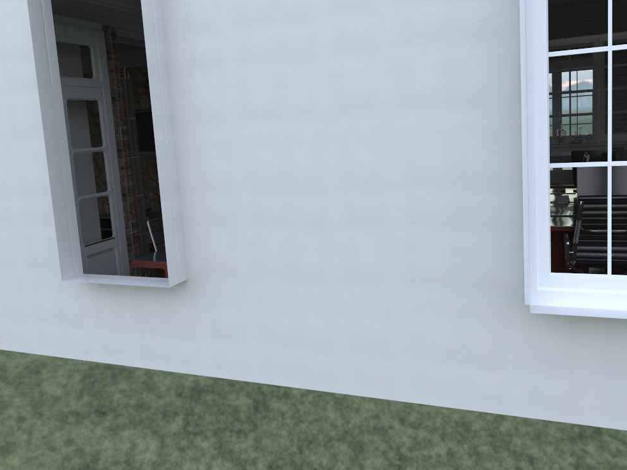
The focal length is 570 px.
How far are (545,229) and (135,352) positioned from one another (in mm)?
3006

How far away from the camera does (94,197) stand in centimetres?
533

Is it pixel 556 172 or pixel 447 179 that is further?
pixel 556 172

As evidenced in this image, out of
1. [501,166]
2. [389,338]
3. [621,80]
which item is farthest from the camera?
[621,80]

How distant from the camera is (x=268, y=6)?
333 centimetres

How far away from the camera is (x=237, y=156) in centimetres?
361

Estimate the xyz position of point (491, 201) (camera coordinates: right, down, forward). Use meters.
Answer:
(0.97, -0.18, 3.07)

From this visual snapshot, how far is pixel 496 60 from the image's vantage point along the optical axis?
2913 mm

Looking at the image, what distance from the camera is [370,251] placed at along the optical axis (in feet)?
11.1

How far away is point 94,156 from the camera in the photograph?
9.33 metres

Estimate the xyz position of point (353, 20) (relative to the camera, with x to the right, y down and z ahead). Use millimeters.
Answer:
(228, -1220, 3156)

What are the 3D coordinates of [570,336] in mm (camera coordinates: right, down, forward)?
(1372, 539, 3058)

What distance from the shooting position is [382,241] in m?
3.35

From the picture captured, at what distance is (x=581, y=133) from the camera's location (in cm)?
806

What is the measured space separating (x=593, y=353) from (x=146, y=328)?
2933 mm

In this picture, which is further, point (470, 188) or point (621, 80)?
point (621, 80)

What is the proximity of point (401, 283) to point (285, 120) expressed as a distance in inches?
47.6

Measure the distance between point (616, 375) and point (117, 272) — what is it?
14.5 ft

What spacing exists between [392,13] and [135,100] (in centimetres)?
664

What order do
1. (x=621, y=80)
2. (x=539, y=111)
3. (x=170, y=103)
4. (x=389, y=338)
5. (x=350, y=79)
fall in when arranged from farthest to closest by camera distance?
(x=621, y=80)
(x=170, y=103)
(x=389, y=338)
(x=350, y=79)
(x=539, y=111)

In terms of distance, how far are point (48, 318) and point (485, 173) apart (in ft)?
11.6

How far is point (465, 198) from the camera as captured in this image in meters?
3.12

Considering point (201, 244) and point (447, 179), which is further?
point (201, 244)
